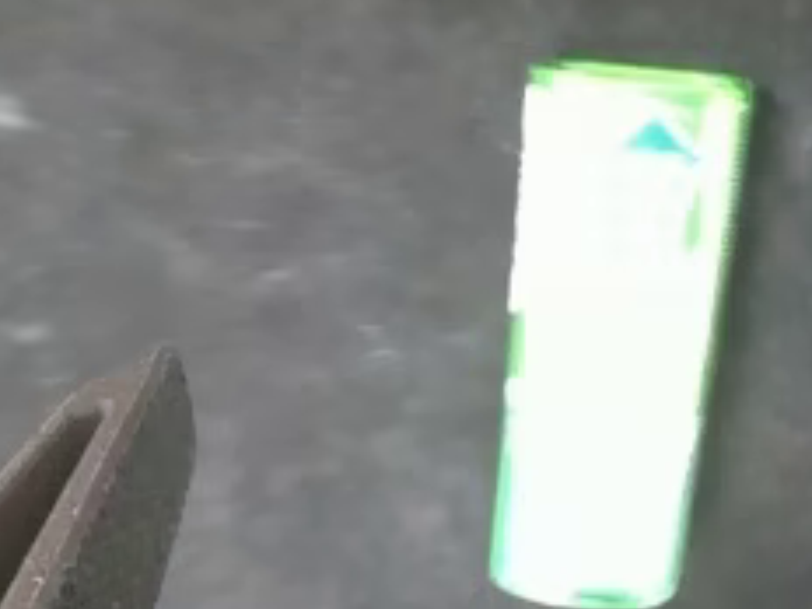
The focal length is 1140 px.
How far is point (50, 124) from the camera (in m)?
0.174
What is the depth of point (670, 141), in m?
0.150
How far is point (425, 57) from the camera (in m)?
0.165
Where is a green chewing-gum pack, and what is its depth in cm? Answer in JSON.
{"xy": [638, 131], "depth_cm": 15.1}
